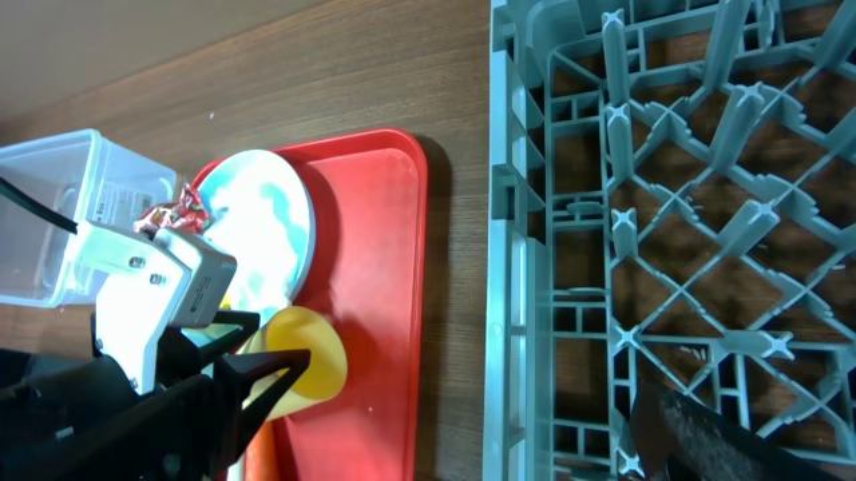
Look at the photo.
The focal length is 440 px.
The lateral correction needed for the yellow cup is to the left.
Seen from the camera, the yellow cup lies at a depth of 32.2 cm.
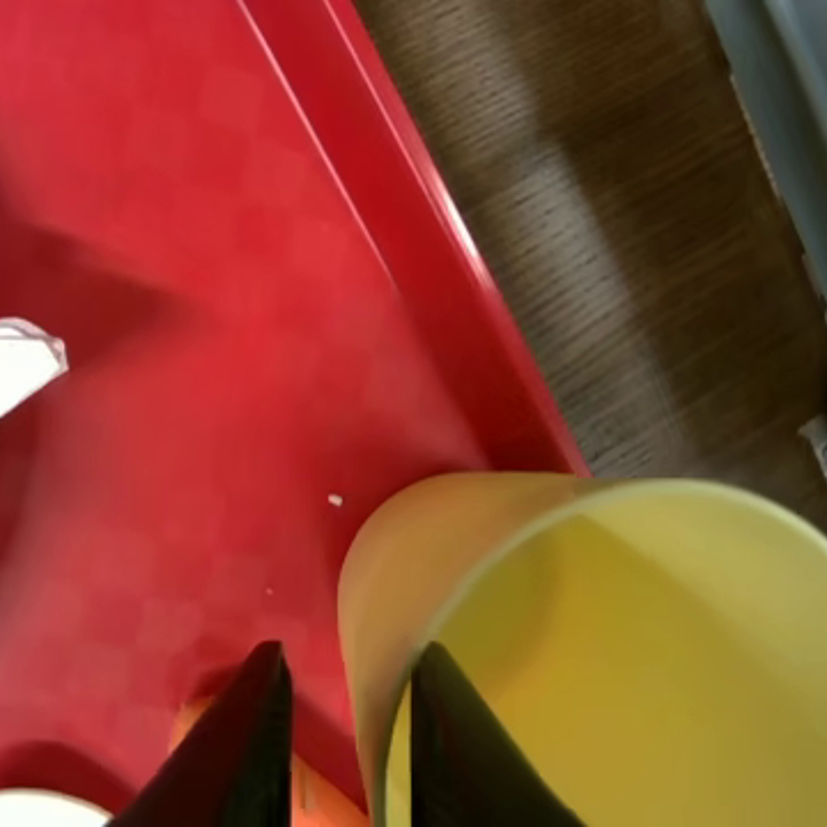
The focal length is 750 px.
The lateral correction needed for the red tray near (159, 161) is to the left.
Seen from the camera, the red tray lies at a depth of 15.5 cm.
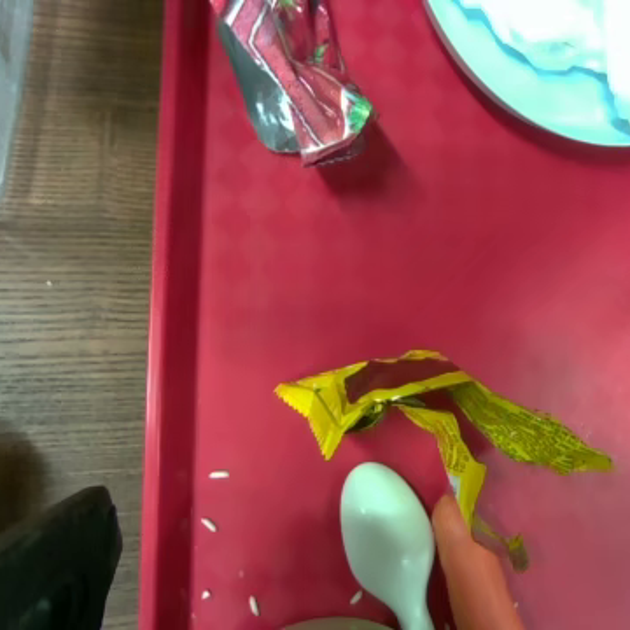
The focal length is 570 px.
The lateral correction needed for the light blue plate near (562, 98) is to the right.
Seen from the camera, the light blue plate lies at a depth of 25.6 cm.
